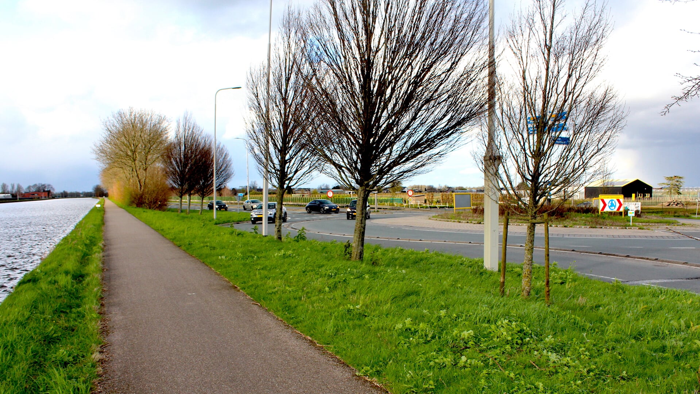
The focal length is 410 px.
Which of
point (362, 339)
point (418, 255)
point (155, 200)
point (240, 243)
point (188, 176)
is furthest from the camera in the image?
point (155, 200)

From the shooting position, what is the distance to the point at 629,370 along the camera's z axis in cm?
377

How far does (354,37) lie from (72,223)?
28533mm

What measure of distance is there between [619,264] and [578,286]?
4.77 m

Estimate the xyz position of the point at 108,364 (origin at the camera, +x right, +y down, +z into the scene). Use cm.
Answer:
(-237, 164, 400)

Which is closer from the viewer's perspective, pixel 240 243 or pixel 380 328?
pixel 380 328

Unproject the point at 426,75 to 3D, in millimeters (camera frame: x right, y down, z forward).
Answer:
(1445, -2300, 7730)

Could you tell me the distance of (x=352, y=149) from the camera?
28.2ft

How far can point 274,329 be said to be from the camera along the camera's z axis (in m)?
4.98

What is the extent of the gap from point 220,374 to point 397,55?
20.6 ft

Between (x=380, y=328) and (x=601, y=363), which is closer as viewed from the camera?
(x=601, y=363)

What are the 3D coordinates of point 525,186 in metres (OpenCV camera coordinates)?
(2.70, -0.15, 6.28)

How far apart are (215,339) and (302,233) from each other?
30.0 feet

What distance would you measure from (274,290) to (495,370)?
3924 millimetres

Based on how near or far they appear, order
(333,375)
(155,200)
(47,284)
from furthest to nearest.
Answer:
(155,200)
(47,284)
(333,375)

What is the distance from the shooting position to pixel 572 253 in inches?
512

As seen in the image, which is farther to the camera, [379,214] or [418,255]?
[379,214]

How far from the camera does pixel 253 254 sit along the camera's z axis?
33.6 feet

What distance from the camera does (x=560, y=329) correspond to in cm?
479

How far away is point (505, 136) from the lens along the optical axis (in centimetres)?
616

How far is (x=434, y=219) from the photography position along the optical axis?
30.1 m

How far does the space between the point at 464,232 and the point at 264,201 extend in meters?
10.3

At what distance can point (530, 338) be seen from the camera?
439 cm
